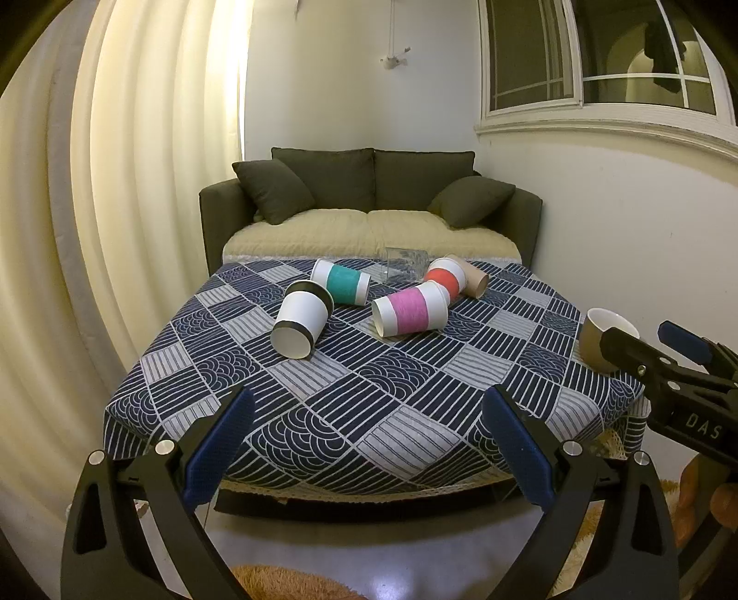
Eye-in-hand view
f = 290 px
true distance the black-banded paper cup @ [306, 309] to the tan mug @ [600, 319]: 0.45 metres
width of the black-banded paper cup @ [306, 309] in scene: 0.06 metres
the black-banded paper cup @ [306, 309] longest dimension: 0.11 metres
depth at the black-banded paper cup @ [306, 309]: 0.36 metres
